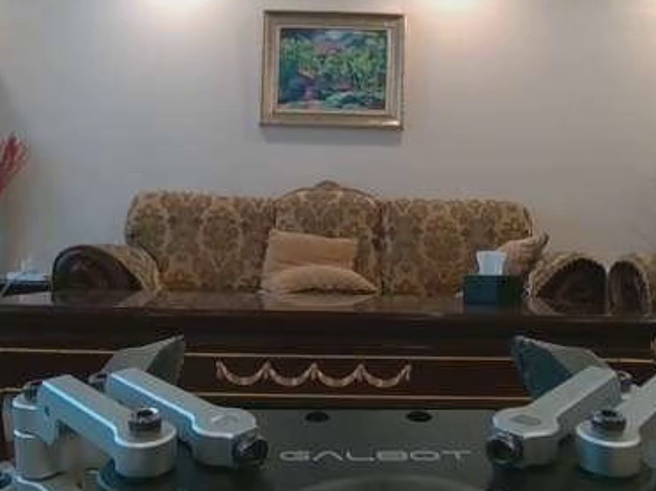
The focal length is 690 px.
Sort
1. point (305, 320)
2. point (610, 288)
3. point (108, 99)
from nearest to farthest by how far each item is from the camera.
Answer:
1. point (305, 320)
2. point (610, 288)
3. point (108, 99)

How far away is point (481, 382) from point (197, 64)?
9.241ft

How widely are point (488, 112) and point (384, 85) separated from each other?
0.610m

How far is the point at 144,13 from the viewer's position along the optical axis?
3.881 m

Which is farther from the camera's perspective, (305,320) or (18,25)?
(18,25)

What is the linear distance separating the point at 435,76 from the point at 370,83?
1.237ft

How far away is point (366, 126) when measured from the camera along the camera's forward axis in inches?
152.65

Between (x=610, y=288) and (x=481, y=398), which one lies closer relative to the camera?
(x=481, y=398)

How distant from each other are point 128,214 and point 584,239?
8.142ft

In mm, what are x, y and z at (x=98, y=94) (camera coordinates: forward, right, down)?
(3858, -1307, -861)

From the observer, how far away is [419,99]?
3895 mm

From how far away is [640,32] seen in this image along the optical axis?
3.932 m

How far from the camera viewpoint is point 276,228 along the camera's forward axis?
140.02 inches

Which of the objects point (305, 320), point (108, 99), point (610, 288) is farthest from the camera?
point (108, 99)

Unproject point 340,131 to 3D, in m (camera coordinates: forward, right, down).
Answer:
(3.882, 0.068, -0.648)

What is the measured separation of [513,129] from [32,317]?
2.980 m

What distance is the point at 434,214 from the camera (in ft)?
11.692

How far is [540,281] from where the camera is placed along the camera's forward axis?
9.706 ft

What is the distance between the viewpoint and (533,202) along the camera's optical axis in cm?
388.3

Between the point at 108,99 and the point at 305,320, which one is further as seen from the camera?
the point at 108,99

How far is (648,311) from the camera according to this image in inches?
100.57

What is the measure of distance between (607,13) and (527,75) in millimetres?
606

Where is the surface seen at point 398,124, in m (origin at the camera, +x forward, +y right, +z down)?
(3.876, 0.397, -0.686)
